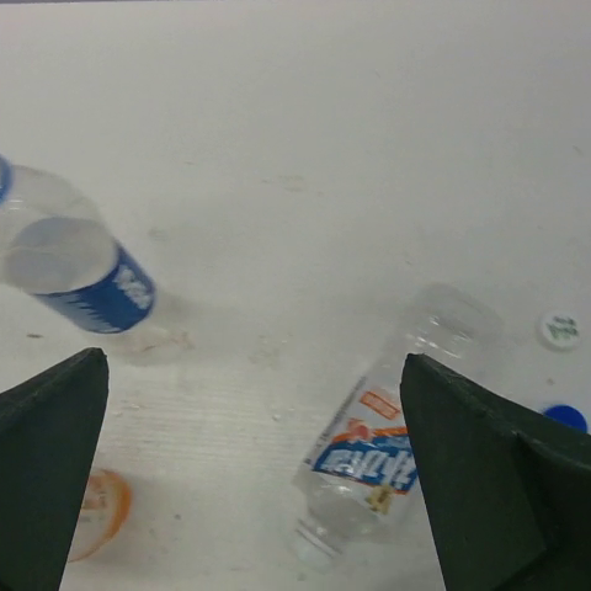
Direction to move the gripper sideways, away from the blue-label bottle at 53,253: right.
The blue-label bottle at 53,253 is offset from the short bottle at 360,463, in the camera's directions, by 15.8 centimeters to the left, 11.9 centimeters up and 5.4 centimeters back.
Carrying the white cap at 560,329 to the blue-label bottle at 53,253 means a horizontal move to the left in the frame.
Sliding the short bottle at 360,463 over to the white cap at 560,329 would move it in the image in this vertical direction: up.
